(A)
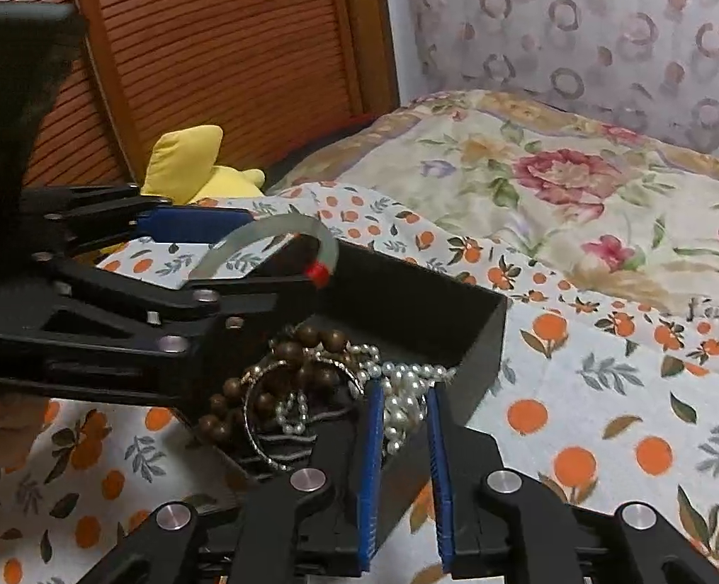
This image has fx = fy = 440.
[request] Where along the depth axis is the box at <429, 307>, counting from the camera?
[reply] 8.5 inches
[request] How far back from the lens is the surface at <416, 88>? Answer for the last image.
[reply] 84.0 inches
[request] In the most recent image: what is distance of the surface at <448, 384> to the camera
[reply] 6.2 inches
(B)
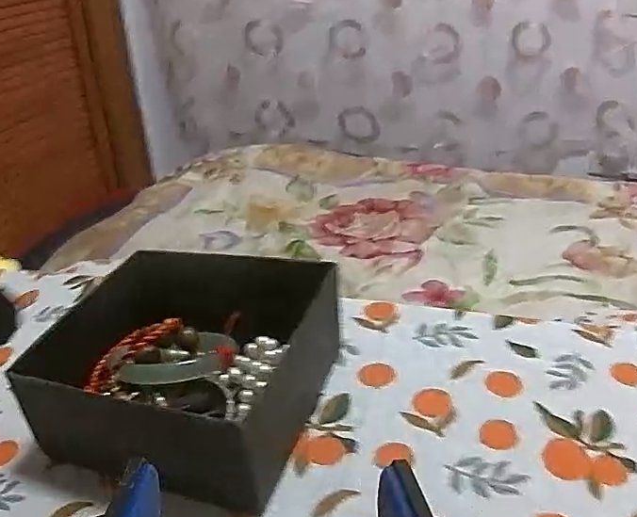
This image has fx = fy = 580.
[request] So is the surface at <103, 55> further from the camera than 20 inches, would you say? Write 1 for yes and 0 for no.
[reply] 1
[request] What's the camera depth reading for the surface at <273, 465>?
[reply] 9.4 inches
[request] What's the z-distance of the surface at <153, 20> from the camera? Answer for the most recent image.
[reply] 85.0 inches
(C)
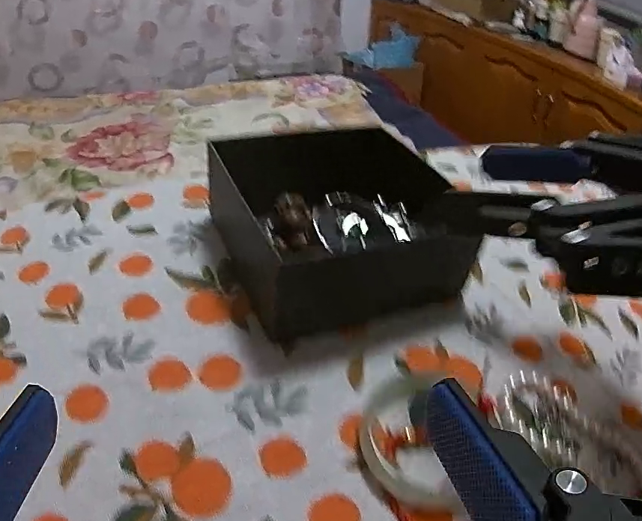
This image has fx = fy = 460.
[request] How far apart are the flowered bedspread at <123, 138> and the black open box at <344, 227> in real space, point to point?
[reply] 36.9 inches
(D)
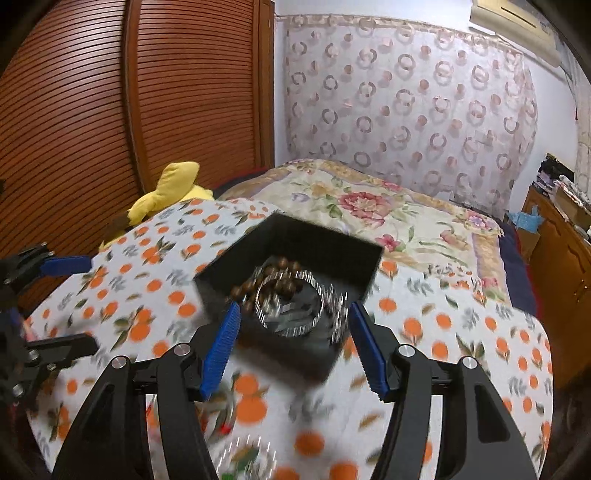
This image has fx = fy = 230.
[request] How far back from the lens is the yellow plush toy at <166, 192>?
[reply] 20.3 inches
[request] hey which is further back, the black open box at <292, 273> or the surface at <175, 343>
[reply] the black open box at <292, 273>
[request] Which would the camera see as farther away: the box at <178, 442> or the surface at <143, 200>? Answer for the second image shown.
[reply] the surface at <143, 200>
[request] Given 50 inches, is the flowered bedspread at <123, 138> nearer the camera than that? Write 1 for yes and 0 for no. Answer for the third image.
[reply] 1
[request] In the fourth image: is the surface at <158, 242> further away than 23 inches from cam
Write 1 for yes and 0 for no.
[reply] 0
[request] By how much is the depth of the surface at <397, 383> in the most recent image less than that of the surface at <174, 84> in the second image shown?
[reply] 86.8 inches
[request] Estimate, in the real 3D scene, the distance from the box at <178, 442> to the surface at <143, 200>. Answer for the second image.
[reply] 44.5 inches
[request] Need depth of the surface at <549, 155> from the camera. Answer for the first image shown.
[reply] 38.9 inches
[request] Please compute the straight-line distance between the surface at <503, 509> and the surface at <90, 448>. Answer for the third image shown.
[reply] 6.5 inches
